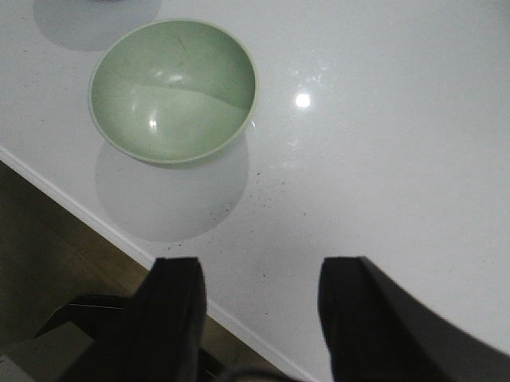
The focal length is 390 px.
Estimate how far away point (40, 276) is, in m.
1.07
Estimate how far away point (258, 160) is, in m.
0.36
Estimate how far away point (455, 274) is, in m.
0.32
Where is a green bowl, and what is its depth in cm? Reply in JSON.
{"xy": [172, 89], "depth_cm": 36.4}
